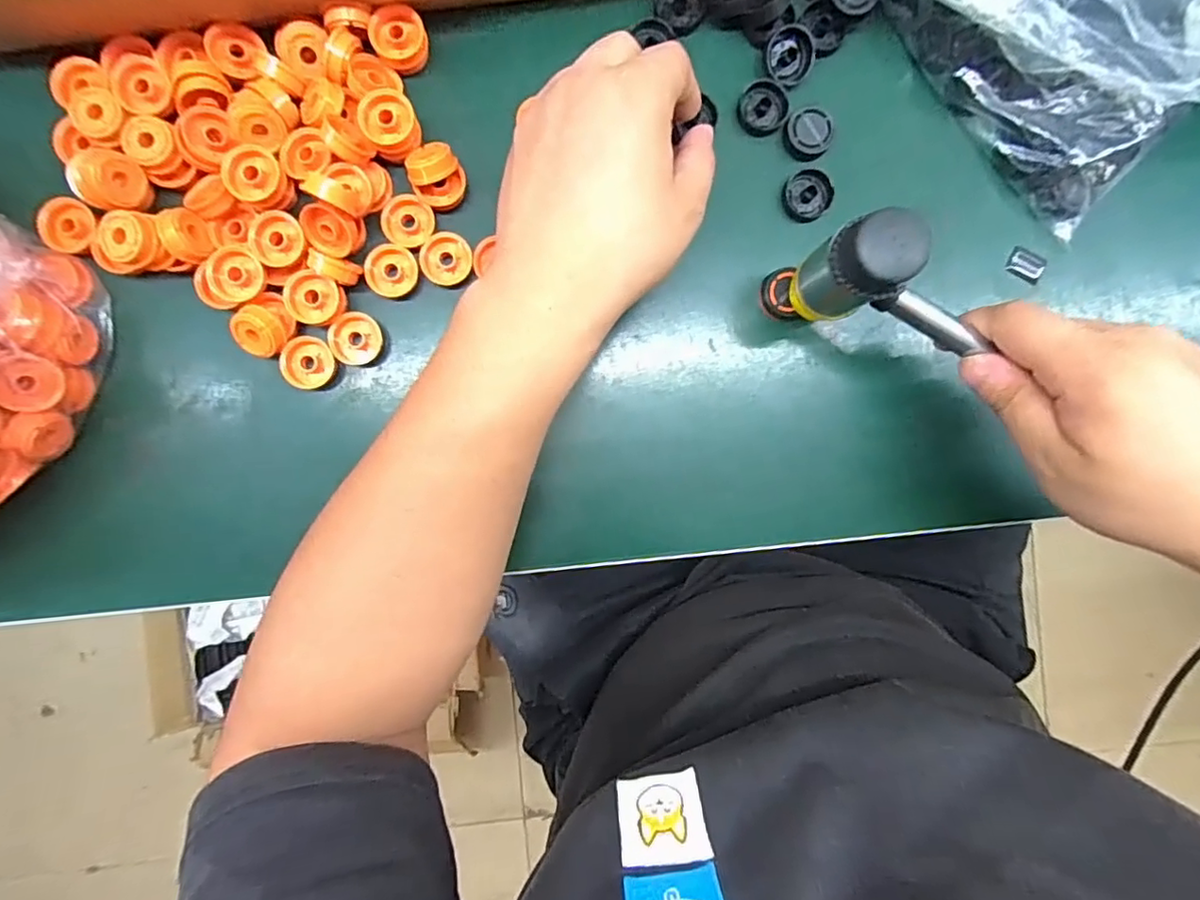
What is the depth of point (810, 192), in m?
0.305
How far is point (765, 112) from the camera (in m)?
0.300
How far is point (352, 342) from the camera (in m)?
0.291
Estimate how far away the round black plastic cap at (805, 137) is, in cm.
30.5
